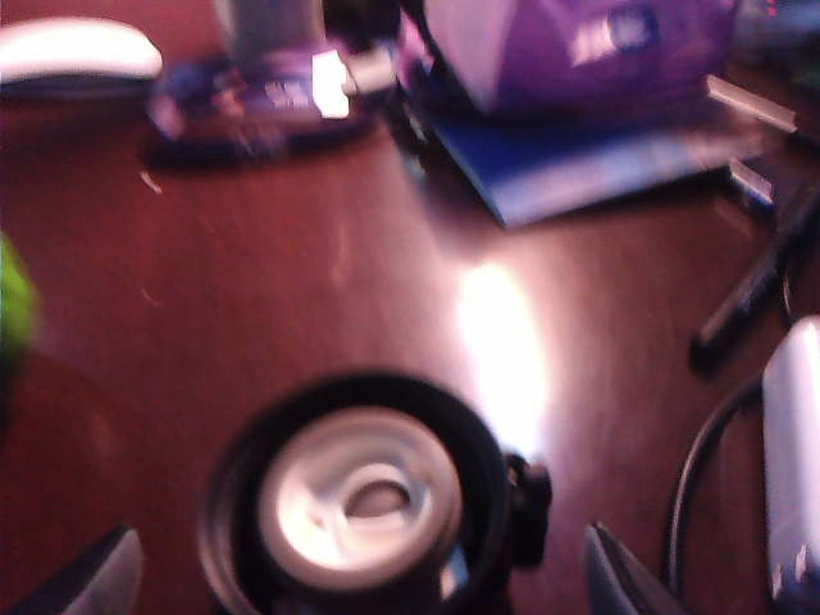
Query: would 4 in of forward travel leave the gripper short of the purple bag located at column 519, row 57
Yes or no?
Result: Yes.
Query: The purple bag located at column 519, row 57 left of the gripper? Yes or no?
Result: No.
